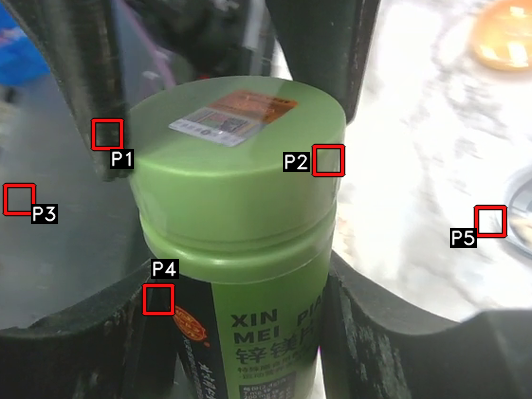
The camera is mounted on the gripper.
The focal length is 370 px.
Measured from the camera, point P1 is 2.5 inches away.
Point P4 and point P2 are 2.5 inches apart.
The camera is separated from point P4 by 4.1 inches.
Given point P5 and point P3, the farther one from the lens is point P3.
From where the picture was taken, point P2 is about 2.8 inches away.
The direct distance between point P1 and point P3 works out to 25.0 inches.
